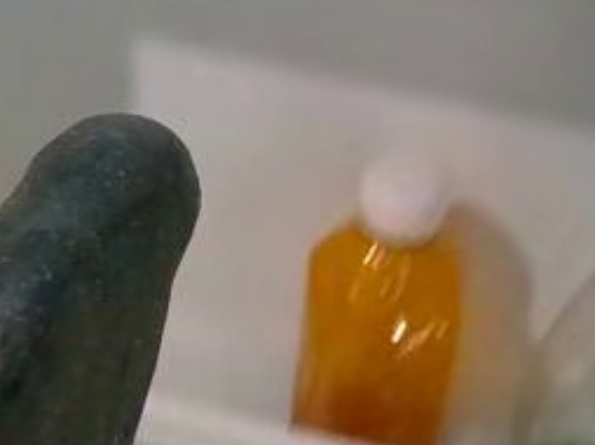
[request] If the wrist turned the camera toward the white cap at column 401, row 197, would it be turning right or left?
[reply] right
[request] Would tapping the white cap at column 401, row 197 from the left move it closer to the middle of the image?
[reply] no
